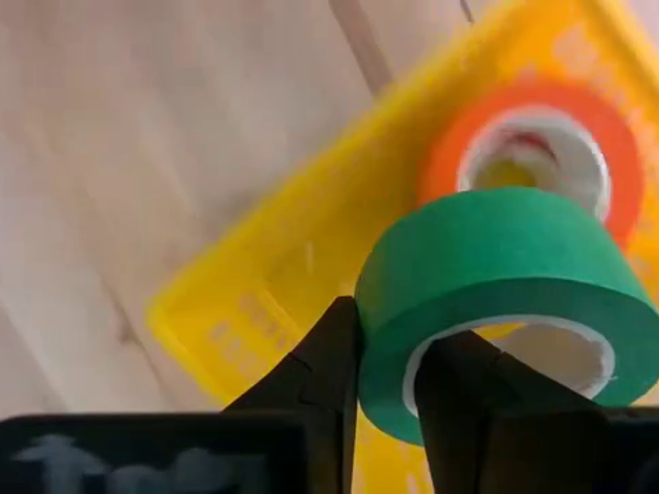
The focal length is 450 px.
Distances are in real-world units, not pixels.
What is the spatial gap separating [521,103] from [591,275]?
7.2 centimetres

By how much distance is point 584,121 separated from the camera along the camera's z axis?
12.8 centimetres

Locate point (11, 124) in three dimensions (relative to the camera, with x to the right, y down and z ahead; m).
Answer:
(-0.127, -0.049, 0.183)

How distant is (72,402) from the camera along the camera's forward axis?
0.200 m

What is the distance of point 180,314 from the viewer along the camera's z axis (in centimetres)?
18.9

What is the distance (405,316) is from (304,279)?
10.6cm

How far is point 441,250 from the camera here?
0.084 metres

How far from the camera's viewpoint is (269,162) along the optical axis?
0.177m

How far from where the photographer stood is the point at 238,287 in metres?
0.186

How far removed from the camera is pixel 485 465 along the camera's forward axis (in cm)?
6.3

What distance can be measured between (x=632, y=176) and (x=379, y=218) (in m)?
0.086

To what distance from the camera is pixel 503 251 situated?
0.258 feet

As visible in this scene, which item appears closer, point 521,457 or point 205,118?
point 521,457

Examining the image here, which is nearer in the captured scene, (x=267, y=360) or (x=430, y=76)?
(x=430, y=76)

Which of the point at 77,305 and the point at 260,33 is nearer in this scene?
the point at 260,33

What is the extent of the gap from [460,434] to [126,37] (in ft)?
0.592

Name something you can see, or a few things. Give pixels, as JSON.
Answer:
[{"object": "orange roll", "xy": [545, 144]}]

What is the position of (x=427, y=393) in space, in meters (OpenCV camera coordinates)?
(0.019, 0.028, 0.087)
